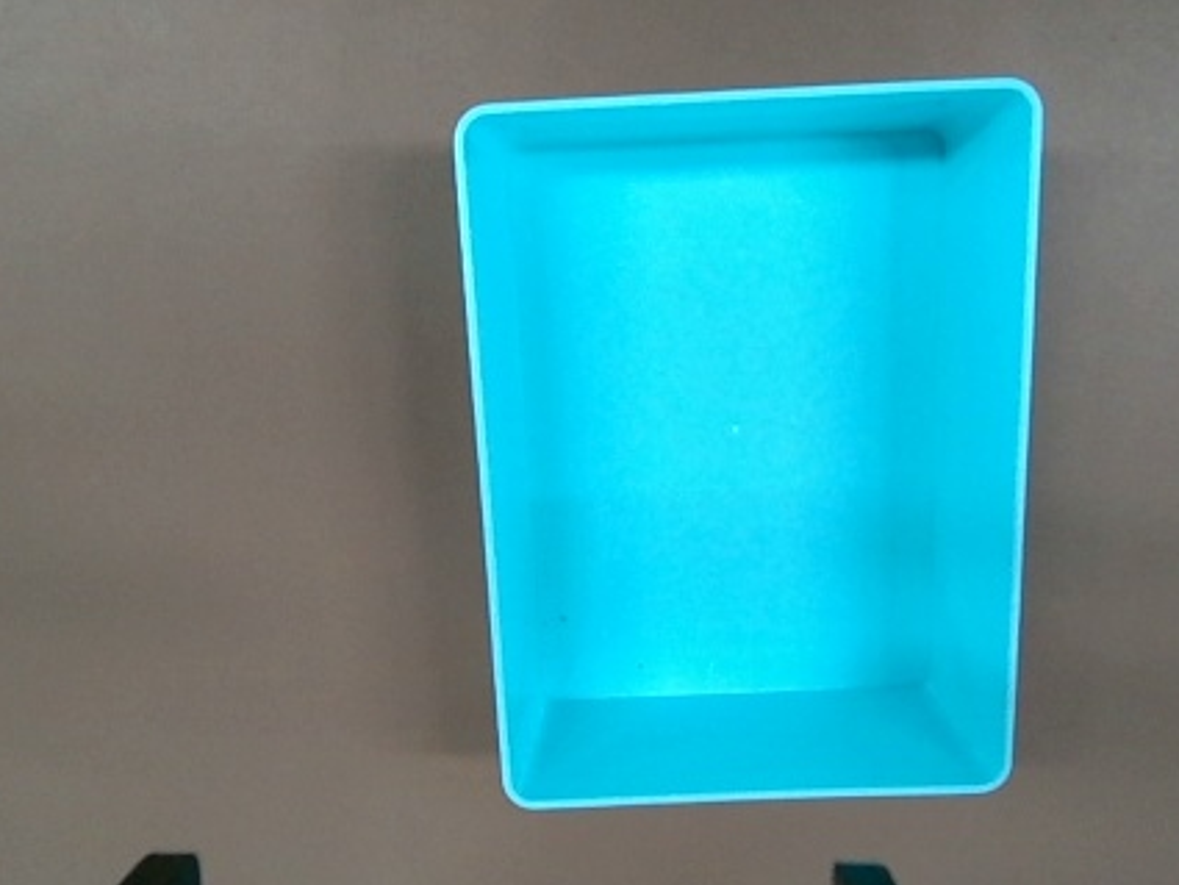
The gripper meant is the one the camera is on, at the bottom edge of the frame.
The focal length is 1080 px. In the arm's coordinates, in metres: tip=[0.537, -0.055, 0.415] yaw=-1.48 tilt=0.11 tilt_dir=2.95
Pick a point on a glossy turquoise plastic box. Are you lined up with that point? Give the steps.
Glossy turquoise plastic box: at (753, 303)
Going straight down, the gripper lands at: (591, 431)
Offset right in the image ≈ 0.084 m
Offset up in the image ≈ 0.066 m
Image right, in the arm's axes = (cos(yaw), sin(yaw)) = (cos(-1.48), sin(-1.48)) = (0.091, -0.996)
Image up, in the arm's axes = (-sin(yaw), cos(yaw)) = (0.996, 0.091)
Move = offset right × image right + offset up × image up = 0.084 × (0.091, -0.996) + 0.066 × (0.996, 0.091) = (0.073, -0.078) m
Target = tip + move = (0.537, -0.055) + (0.073, -0.078) = (0.610, -0.133) m
Distance to move = √(0.073² + (-0.078)²) = 0.107 m
Lined up (within 0.02 m)? 0.107 ≥ 0.02, so no
